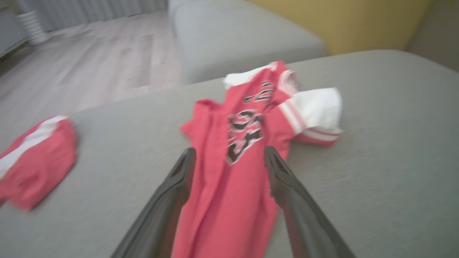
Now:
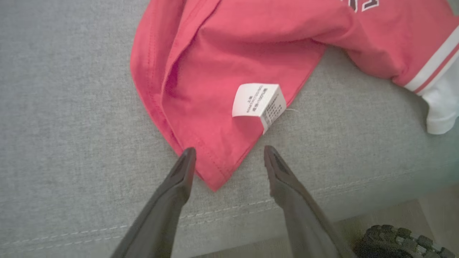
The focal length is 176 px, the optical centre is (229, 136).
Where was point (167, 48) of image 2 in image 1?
[197, 242]
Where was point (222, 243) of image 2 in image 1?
out of view
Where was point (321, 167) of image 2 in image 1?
out of view
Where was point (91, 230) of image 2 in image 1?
out of view
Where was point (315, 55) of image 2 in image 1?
hidden
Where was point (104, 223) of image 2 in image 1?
out of view
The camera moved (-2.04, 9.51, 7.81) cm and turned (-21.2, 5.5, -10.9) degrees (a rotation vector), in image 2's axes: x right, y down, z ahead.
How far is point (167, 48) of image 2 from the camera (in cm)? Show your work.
Same point in image 1: (197, 242)
Lens distortion: small
Without the rotation = (197, 242) rotated by (21.2, -5.5, 10.9) degrees = (173, 160)
Shift in y = 160 − 48 = 112 px
Pixels from centre = 160 − 136 = 24 px
Depth = (focal length × move down − pixels from centre × move ahead) / shift = (176 × 9.51 − 24 × 7.81) / 112 = (1673.76 − 187.44) / 112 = 1486.32 / 112 = 13.3 cm
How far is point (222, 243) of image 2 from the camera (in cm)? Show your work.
Same point in image 1: out of view, so can't triangulate
Estimated depth ≈ 12.8 cm
